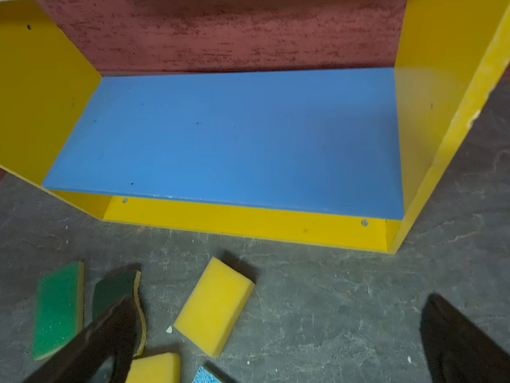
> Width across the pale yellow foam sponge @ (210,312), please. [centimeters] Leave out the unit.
7.3
